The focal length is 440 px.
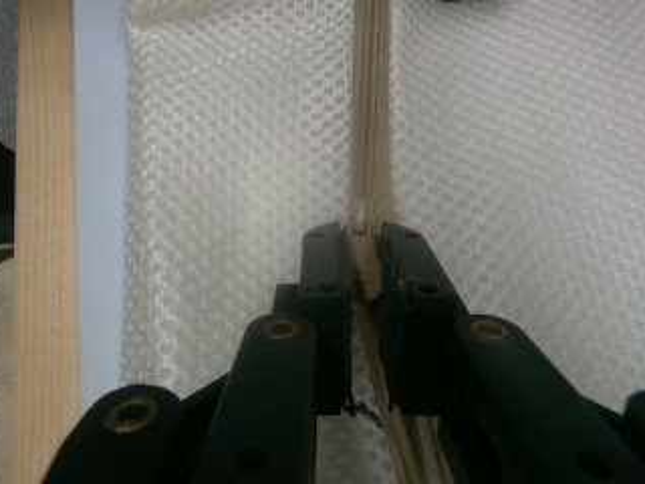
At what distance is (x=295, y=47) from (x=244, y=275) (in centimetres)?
7.3

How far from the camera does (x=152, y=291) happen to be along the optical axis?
0.12 meters

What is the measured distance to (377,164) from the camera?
114mm

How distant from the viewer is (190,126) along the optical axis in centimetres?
12.9

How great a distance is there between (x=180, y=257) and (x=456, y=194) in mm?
82

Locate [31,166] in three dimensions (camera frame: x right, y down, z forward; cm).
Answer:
(-9.5, -2.5, 14.1)

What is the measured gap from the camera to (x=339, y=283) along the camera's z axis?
0.263ft

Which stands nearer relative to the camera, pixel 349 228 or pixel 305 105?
pixel 349 228

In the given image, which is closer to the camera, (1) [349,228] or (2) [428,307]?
(2) [428,307]

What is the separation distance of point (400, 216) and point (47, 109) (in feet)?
0.41

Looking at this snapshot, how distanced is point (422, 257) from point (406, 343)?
1.9 cm

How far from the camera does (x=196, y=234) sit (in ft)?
0.40

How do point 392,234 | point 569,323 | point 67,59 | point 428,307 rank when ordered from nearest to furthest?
1. point 428,307
2. point 392,234
3. point 569,323
4. point 67,59

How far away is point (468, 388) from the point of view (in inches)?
2.60

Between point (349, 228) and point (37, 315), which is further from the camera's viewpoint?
point (37, 315)

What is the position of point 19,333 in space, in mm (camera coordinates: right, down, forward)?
(-90, 27, 128)

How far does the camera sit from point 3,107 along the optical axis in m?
0.77

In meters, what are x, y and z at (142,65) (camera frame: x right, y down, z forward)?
(-0.055, -0.054, 0.133)

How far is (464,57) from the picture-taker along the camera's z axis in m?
0.14

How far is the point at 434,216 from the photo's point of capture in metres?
0.12

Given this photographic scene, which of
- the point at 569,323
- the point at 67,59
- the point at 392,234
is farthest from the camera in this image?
the point at 67,59

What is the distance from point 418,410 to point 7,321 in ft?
0.52

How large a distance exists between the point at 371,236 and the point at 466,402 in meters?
0.05
